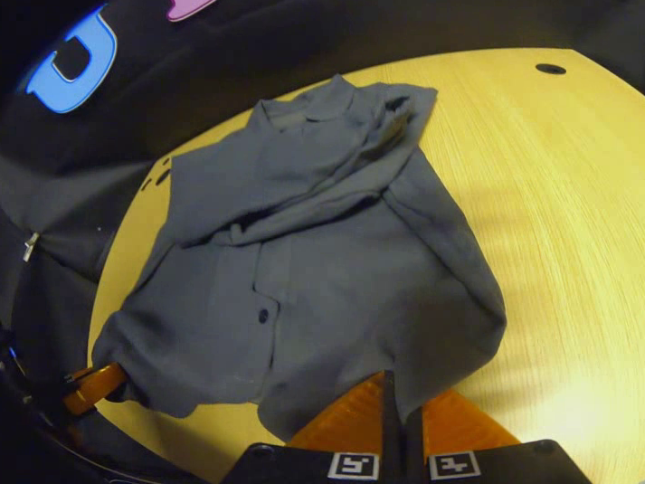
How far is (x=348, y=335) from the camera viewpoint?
0.201 metres

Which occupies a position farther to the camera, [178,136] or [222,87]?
[178,136]

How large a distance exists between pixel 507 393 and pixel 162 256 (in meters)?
0.458

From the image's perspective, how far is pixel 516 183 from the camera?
21.2cm

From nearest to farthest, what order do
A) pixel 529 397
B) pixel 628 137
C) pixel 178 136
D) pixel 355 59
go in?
1. pixel 529 397
2. pixel 628 137
3. pixel 355 59
4. pixel 178 136

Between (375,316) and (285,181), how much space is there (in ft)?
0.550

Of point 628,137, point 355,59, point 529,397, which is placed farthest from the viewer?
point 355,59

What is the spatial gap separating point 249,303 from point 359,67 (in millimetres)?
523

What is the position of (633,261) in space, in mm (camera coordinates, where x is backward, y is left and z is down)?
(-123, -231, 15)

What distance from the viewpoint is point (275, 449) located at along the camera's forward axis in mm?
67

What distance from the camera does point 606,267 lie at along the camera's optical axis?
0.445 feet

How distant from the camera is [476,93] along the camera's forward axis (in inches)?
12.14

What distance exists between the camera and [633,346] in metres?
0.095

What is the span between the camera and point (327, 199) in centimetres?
25.4

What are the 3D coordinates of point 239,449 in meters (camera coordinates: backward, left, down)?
(-0.189, 0.091, 0.203)

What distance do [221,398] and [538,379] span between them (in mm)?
260

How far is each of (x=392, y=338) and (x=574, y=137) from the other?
30.4 centimetres

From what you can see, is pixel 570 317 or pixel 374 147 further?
pixel 374 147

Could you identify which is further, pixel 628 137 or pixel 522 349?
pixel 628 137

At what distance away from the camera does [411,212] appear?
0.764 ft

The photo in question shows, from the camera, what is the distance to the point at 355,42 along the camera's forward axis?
415mm

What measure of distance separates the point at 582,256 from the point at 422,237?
13.1cm

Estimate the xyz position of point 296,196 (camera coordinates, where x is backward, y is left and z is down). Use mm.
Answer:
(-269, 26, -47)
